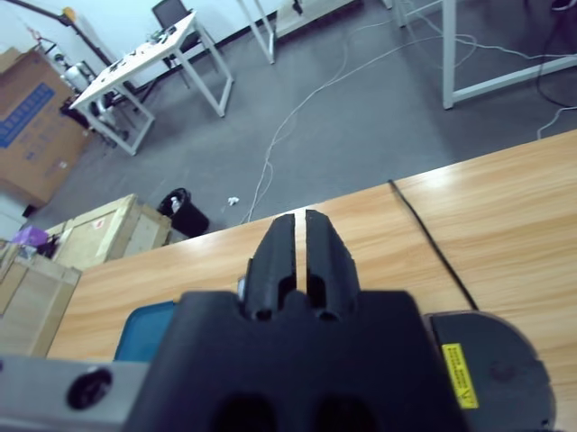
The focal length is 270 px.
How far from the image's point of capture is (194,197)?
2265 millimetres

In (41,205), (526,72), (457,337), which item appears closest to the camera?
(457,337)

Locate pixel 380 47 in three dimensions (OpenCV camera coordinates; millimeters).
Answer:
(743, -1591, 2328)

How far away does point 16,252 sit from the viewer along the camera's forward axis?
3.449 ft

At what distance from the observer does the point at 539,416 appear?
0.577 feet

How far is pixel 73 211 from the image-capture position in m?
3.202

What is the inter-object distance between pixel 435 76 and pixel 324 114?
805 millimetres

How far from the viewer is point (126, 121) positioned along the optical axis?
3.956 metres

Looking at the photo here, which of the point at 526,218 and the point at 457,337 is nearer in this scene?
the point at 457,337

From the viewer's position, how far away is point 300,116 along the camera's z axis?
2.256m

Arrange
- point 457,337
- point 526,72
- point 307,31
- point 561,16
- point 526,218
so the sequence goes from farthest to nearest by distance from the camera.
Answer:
point 307,31 → point 561,16 → point 526,72 → point 526,218 → point 457,337

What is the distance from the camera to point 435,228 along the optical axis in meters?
0.457

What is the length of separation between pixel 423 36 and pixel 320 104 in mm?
991

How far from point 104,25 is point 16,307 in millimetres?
4410

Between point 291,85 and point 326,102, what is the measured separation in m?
0.626

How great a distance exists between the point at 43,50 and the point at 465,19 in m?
5.296

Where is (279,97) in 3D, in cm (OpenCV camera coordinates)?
(-15.3, -126.7, 257.9)

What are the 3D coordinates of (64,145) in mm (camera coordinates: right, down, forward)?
(-3489, -1263, 3973)

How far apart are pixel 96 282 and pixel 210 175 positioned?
5.540 ft

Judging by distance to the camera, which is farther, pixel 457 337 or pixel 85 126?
pixel 85 126

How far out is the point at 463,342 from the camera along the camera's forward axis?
8.58 inches

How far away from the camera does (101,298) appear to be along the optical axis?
74.0cm

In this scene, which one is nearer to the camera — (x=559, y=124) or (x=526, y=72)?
(x=559, y=124)
